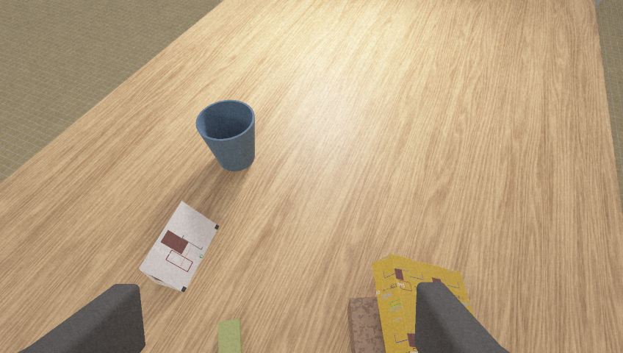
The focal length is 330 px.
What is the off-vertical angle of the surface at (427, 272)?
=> 56 deg
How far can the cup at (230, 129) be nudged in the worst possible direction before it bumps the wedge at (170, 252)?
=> 8 centimetres
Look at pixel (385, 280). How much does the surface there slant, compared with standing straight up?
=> 34 deg
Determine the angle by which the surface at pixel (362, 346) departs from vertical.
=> 90 deg
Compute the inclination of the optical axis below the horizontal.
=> 53 deg
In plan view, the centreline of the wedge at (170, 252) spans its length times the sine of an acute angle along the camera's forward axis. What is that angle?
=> 73 deg
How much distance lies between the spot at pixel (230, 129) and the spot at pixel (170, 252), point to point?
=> 20 centimetres
